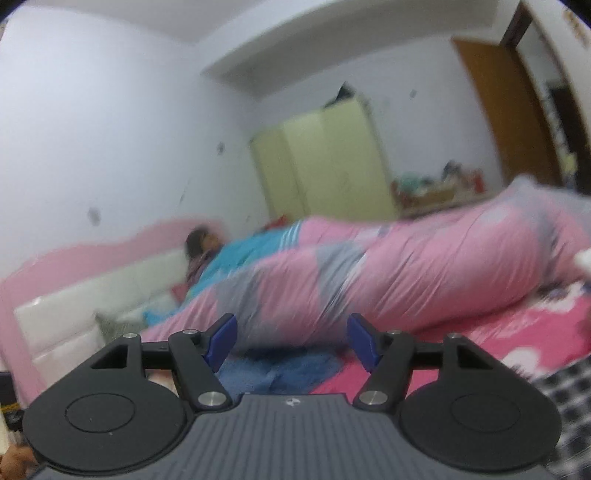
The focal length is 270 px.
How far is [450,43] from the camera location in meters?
1.623

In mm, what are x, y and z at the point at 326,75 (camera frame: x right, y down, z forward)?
(324, -1690, 2229)

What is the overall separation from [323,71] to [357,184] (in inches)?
48.68

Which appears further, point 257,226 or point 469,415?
point 257,226

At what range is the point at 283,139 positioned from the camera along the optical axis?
2.137 meters

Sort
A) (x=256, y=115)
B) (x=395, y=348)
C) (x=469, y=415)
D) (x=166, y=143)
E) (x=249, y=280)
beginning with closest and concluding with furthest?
(x=469, y=415)
(x=395, y=348)
(x=249, y=280)
(x=166, y=143)
(x=256, y=115)

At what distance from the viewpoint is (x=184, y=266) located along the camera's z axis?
4.470 feet

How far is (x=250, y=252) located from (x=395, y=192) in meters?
1.491

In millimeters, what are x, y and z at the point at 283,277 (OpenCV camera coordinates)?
(-21, 58, 648)

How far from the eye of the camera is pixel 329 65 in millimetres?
2189

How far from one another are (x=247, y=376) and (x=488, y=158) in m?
2.394

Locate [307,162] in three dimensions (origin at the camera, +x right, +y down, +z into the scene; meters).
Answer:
(0.115, -0.718, 2.117)

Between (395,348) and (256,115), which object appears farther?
(256,115)

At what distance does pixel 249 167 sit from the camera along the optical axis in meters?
2.248

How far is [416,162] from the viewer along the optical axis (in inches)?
83.67

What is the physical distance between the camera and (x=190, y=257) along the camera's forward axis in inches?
52.23

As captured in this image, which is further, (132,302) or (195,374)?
(132,302)

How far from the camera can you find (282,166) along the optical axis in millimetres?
2225

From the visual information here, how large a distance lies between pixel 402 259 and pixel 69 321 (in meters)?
1.140

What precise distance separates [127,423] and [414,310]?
2.002ft

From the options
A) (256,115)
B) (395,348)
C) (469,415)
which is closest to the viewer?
(469,415)

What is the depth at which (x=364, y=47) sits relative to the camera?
1.988 meters

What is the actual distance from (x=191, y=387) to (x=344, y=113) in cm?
221.7
